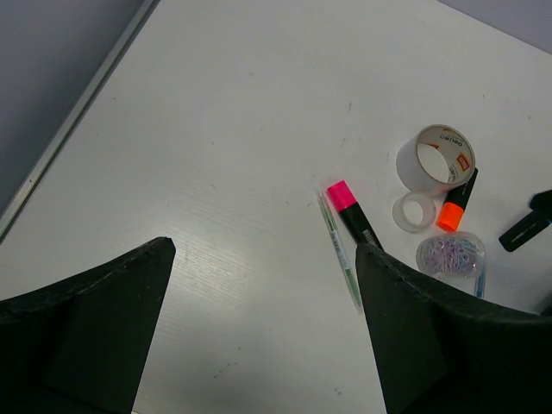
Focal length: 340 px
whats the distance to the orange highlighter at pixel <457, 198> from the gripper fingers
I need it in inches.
About 15.0 inches
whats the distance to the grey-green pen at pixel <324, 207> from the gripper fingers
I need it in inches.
About 10.8 inches
